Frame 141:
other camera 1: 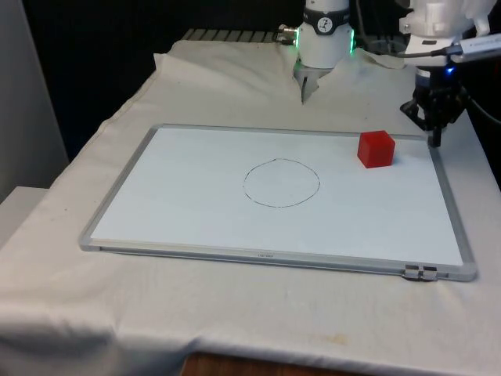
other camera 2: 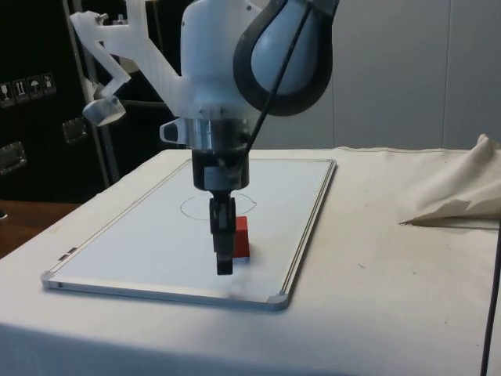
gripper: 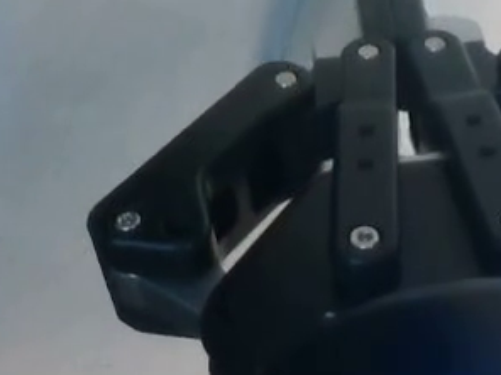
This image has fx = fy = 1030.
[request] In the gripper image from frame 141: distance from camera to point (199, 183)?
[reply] around 16.6 centimeters
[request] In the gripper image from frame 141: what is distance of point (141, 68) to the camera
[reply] around 32.2 centimeters
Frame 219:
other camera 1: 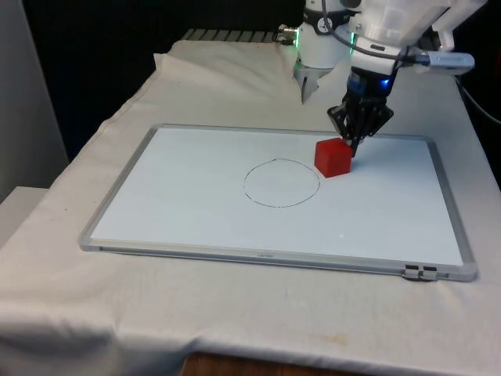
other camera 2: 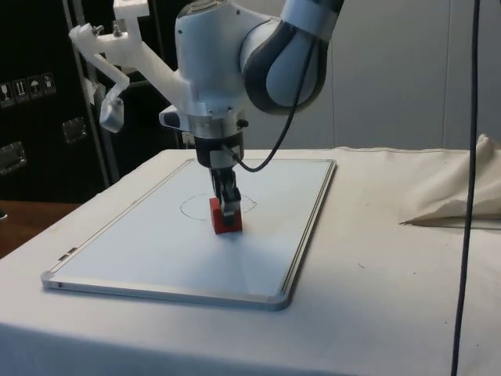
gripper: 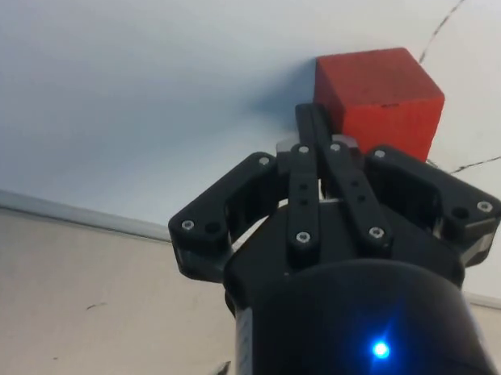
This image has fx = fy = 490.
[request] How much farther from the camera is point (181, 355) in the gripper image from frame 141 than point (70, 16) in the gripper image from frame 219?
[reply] 17.7 centimeters
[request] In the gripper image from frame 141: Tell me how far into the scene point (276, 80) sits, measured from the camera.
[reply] around 18.8 centimeters
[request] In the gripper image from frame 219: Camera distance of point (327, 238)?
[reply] around 14.5 centimeters
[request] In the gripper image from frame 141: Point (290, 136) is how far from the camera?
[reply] around 18.6 centimeters
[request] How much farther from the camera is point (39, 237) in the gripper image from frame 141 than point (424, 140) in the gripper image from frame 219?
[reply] 14.4 centimeters
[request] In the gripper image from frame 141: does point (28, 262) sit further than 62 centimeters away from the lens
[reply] no
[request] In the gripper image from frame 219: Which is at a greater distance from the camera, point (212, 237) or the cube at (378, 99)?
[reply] the cube at (378, 99)
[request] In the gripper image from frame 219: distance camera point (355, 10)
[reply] around 25.4 centimeters
